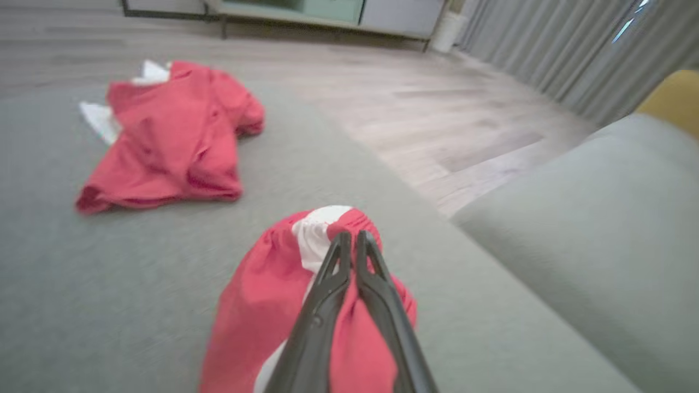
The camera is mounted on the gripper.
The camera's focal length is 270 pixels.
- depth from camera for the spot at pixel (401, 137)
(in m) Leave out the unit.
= 1.26
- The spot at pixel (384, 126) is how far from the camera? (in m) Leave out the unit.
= 1.29
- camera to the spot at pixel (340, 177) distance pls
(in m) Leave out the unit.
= 0.33
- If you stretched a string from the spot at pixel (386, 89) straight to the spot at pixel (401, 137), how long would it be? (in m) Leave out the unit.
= 0.57
